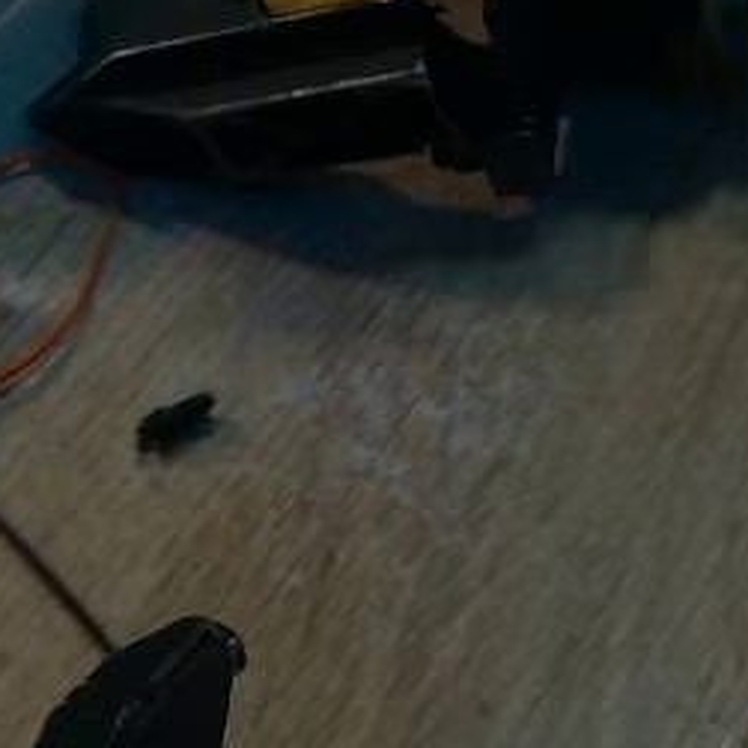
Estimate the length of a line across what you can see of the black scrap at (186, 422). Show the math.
Actual size ≈ 1.1 cm
Opposite edges: (139, 442), (213, 412)
Apparent size = √((213 - 139)² + (442 - 412)²) = 80 px
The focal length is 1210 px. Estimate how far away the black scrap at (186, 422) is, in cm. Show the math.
Distance = focal length × actual size / apparent size = 1210 × 1.1 / 80 = 16.6 cm
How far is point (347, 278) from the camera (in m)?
0.19
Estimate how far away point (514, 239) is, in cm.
19.3
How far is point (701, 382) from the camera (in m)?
0.18
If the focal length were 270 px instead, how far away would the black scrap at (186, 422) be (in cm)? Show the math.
Distance = focal length × actual size / apparent size = 270 × 1.1 / 80 = 3.7 cm
